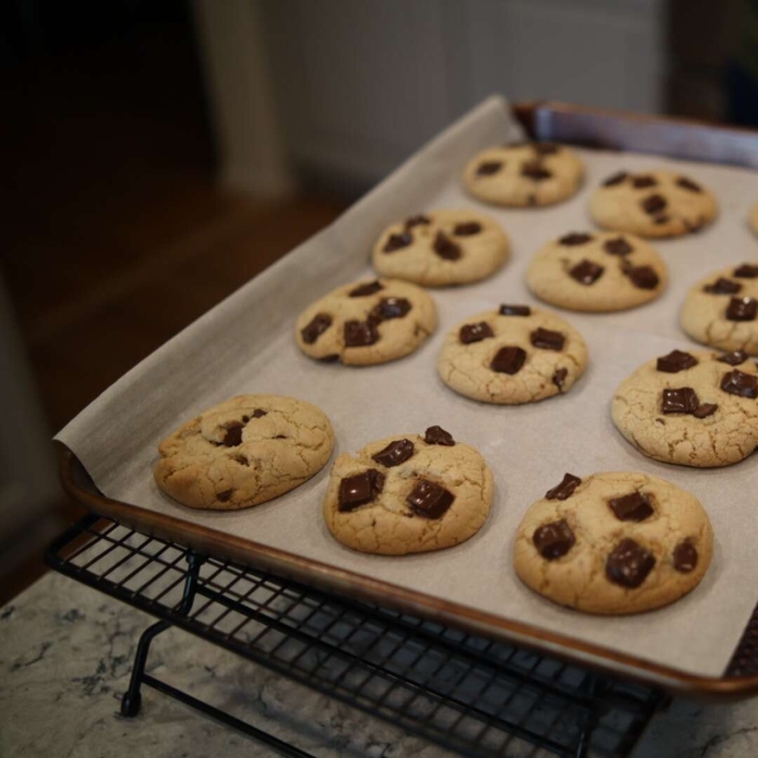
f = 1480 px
**Question:** Is it the spot at (580, 601) or the spot at (512, 399) that's farther from the camera? Answer in a sentence.
**Answer:** For the spot at (580, 601) versus the spot at (512, 399), the deeper object is the spot at (512, 399).

**Question:** How far into the scene is the cookie at (614, 542), counting from the camera? Answer in a sentence.
**Answer:** Measured from the camera, the cookie at (614, 542) is 0.575 m away.

**Question:** The chocolate chunk at (629, 564) — depth? Answer in a sentence.
**Answer:** The distance between the lens and the chocolate chunk at (629, 564) is 0.562 m.

**Question:** Let me check the distance from the cookie at (614, 542) to the chocolate chunk at (629, 564). Reply in plain English.
**Answer:** Straight-line distance, the cookie at (614, 542) to the chocolate chunk at (629, 564): 0.015 m.

**Question:** Would the spot at (481, 509) be more than 0.3 m from the camera in this shot? Write 1 for yes and 0 for no.
**Answer:** 1

**Question:** the spot at (420, 564) further than 0.3 m from cam
Write 1 for yes and 0 for no.
**Answer:** 1

